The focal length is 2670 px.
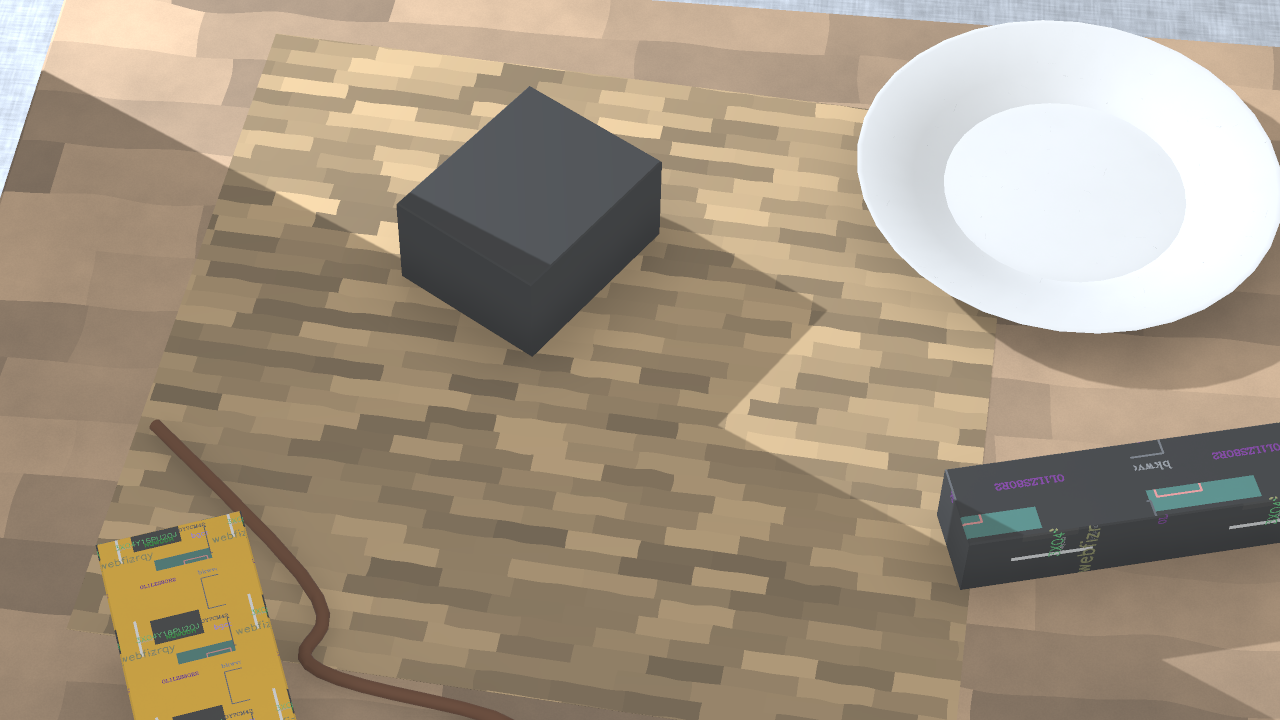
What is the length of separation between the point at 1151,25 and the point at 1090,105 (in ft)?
4.642

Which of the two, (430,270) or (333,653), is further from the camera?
(430,270)

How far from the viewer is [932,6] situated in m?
2.891

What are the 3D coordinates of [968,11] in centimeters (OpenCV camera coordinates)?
(35.5, -37.7, 288.8)

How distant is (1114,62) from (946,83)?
99mm

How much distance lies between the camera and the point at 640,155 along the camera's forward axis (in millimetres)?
1408

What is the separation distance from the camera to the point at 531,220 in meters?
1.378

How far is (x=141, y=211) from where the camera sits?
145.6 centimetres

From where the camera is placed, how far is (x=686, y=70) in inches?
60.28

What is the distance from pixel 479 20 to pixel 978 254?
0.330 metres

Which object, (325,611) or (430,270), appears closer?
(325,611)

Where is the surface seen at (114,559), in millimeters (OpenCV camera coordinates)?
(-237, 90, 1203)

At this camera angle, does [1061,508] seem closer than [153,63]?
Yes

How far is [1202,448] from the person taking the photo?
1.317m

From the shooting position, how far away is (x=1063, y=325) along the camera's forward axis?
1.390 m

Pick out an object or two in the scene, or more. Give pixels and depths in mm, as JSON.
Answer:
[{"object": "plate", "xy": [1069, 176], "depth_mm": 1479}]

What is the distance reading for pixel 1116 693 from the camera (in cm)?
127.5

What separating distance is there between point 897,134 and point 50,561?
20.32 inches
